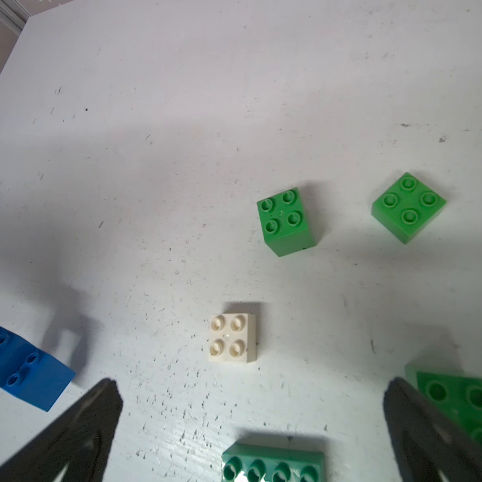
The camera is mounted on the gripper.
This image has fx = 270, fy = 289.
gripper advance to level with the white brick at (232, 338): 0.08 metres.
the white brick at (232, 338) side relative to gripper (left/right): Left.
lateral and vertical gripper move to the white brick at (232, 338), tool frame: Left by 0.02 metres / down by 0.06 metres.
